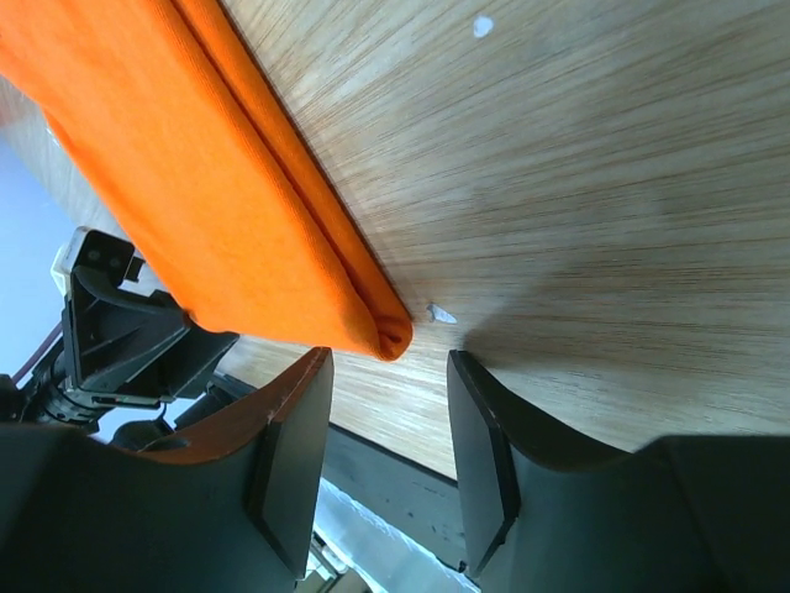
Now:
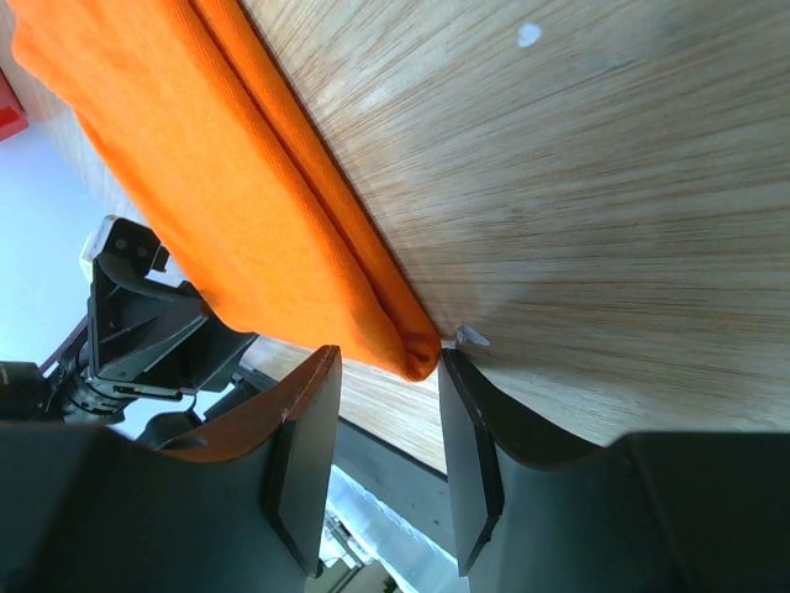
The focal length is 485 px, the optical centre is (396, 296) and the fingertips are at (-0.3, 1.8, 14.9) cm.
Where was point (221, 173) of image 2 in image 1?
[197, 167]
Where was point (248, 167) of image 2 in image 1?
[225, 159]
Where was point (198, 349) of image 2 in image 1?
[175, 357]
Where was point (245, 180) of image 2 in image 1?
[221, 173]
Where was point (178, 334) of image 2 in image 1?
[160, 345]
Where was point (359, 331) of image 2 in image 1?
[334, 316]
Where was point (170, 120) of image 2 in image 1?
[146, 116]
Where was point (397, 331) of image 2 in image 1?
[370, 313]
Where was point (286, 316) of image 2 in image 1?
[261, 309]
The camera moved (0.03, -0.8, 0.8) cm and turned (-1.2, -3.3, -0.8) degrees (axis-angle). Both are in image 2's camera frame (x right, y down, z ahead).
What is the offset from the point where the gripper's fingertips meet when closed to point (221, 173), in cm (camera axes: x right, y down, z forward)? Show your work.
In image 1: (197, 167)
Lens distortion: small
Without the rotation = (197, 167) rotated by (1.2, 3.3, 0.8) degrees = (230, 156)
Disparity in y = 156 - 173 = -17 px
Pixels from centre = 156 - 296 = -140 px
Depth = (focal length × move down - pixels from centre × move ahead) / disparity = (485 × (-0.8) - (-140) × 0.8) / (-17) = (-388 - (-112)) / (-17) = -276 / (-17) = 16.2 cm
Right of the camera = (x - centre x) × depth / focal length = (221 - 396) × 16.2 / 485 = -5.8 cm
Down from the camera = (y - centre y) × depth / focal length = (173 - 296) × 16.2 / 485 = -4.1 cm
Offset = (right, down, depth) - fingertips = (-5.8, -4.1, 16.2) - (-0.3, 1.8, 14.9) = (-5.5, -5.9, 1.3) cm
If I closed now, would that point be between the fingertips? no
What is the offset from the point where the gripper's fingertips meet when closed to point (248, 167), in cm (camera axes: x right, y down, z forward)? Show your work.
In image 1: (225, 159)
Lens distortion: small
Without the rotation = (225, 159) rotated by (1.2, 3.3, 0.8) degrees = (257, 148)
Disparity in y = 148 - 167 = -19 px
Pixels from centre = 148 - 296 = -148 px
Depth = (focal length × move down - pixels from centre × move ahead) / disparity = (485 × (-0.8) - (-148) × 0.8) / (-19) = (-388 - (-118.4)) / (-19) = -269.6 / (-19) = 14.2 cm
Right of the camera = (x - centre x) × depth / focal length = (248 - 396) × 14.2 / 485 = -4.3 cm
Down from the camera = (y - centre y) × depth / focal length = (167 - 296) × 14.2 / 485 = -3.8 cm
Offset = (right, down, depth) - fingertips = (-4.3, -3.8, 14.2) - (-0.3, 1.8, 14.9) = (-4.0, -5.6, -0.7) cm
If I closed now, would that point be between the fingertips? no
